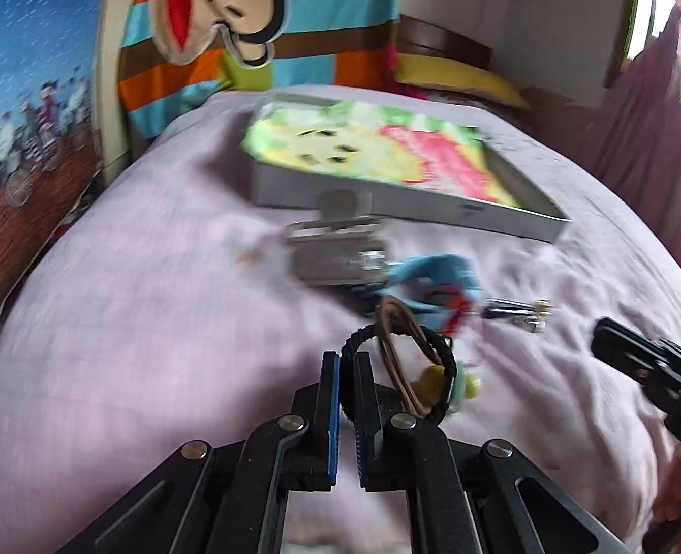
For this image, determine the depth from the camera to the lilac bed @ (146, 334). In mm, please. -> Around 111 mm.
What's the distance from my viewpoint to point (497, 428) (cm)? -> The camera is 12.4 cm from point (497, 428).
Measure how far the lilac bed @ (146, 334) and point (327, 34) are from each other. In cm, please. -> Estimated: 156.7 cm.
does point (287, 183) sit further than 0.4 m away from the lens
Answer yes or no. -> No.
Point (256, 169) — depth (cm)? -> It's about 20.6 cm away.
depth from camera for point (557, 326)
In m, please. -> Maybe 0.202 m.
